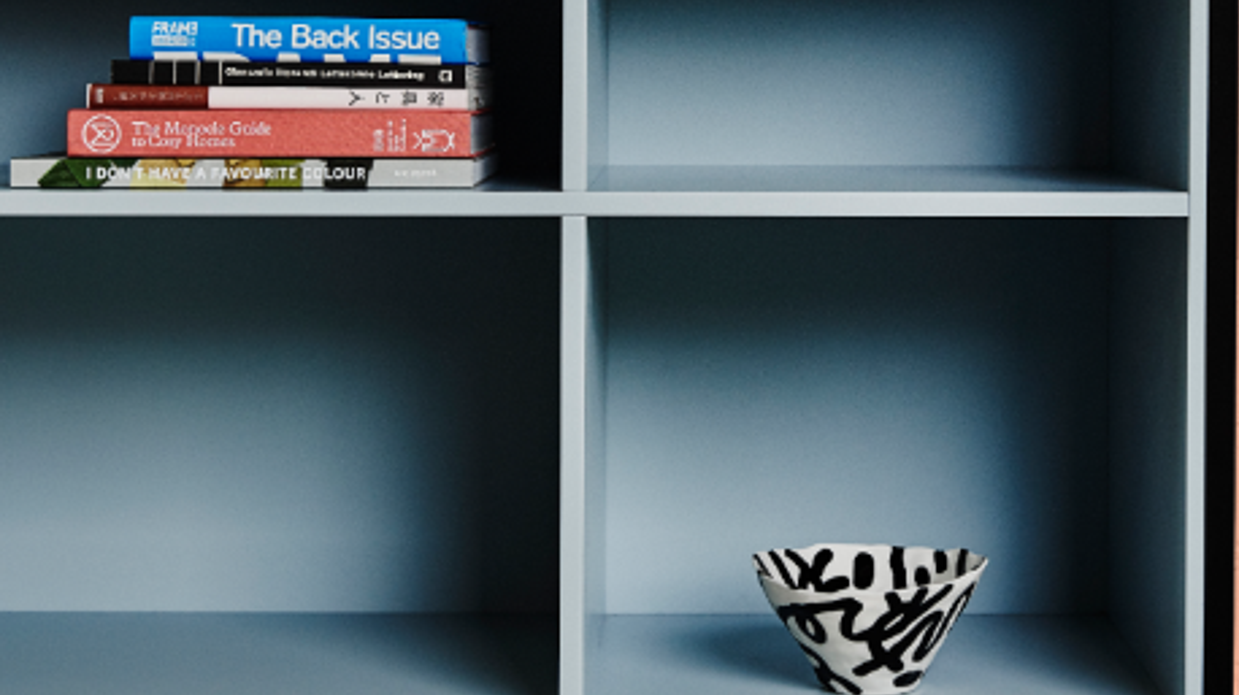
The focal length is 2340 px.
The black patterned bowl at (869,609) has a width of 0.13 meters.
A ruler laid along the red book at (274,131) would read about 0.26 meters.
